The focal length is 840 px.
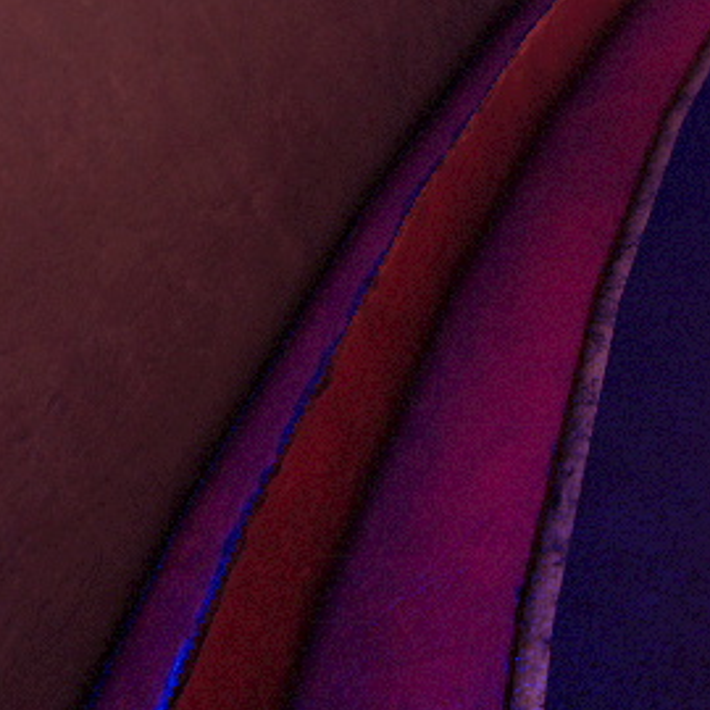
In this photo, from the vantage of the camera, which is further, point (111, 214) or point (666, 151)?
point (666, 151)

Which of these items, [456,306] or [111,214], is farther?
[456,306]

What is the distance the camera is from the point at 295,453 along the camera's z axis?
6745 millimetres

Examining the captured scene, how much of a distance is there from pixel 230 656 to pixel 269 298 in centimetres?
288

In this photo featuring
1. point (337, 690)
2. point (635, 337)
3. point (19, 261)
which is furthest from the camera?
point (635, 337)

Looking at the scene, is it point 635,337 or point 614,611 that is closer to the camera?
point 614,611

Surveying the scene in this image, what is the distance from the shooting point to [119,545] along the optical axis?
594cm

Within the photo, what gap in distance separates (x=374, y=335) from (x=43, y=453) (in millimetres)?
3241

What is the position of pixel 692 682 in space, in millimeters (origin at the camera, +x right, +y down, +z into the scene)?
(2295, 2185, 5549)

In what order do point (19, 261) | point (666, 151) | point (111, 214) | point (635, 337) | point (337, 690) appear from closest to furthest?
point (19, 261) < point (111, 214) < point (337, 690) < point (635, 337) < point (666, 151)

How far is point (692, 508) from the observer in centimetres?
644

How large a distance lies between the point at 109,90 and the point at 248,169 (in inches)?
60.0

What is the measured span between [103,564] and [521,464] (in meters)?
3.37

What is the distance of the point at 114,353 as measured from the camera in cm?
594

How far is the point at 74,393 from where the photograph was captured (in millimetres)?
5651

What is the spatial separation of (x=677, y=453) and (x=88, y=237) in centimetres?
483

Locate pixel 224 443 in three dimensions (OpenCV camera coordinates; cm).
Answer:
(-95, 66, 690)

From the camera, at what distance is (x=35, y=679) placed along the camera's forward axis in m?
5.30

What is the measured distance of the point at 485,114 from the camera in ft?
32.1

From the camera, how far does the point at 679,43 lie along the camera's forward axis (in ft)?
38.4

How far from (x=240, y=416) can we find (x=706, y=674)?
3.95m

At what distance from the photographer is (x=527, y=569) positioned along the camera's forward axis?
6502mm

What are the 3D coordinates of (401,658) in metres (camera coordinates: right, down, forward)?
(0.39, 2.21, 6.41)
